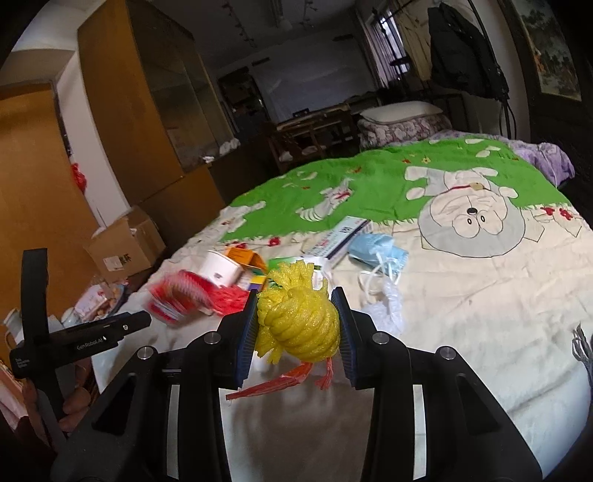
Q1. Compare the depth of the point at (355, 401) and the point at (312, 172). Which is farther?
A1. the point at (312, 172)

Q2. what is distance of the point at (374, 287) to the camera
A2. 8.9 in

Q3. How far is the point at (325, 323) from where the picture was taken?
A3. 3.7 in

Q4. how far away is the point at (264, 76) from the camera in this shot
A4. 125.0 in

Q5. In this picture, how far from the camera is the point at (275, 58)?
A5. 118.5 in

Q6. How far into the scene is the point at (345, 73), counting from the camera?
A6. 120.4 in

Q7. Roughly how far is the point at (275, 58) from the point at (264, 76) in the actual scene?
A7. 15.6 in

